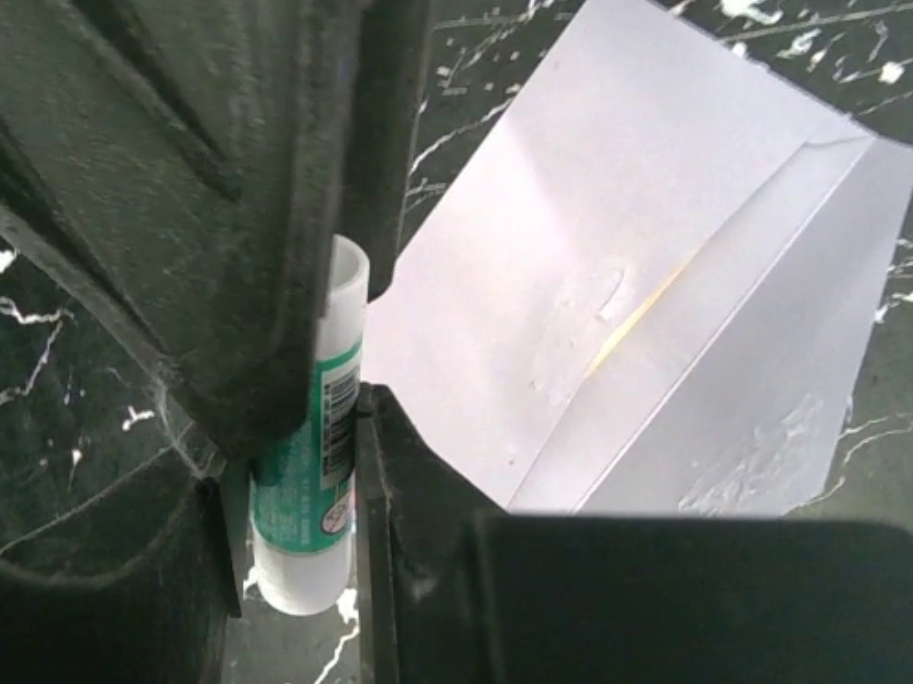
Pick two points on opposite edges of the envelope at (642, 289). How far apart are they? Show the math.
Physical size ≈ 15.6 cm
Opposite edges: (455, 184), (847, 405)
Apparent size = √((847 - 455)² + (405 - 184)²) = 450 px
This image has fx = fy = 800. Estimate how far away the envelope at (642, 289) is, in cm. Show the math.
Depth = focal length · physical size / apparent size = 800 · 15.6 / 450 = 27.7 cm
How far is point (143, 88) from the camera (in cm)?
8.0
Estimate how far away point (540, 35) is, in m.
0.303
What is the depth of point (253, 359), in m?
0.096
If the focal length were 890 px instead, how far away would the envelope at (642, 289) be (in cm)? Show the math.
Depth = focal length · physical size / apparent size = 890 · 15.6 / 450 = 30.9 cm
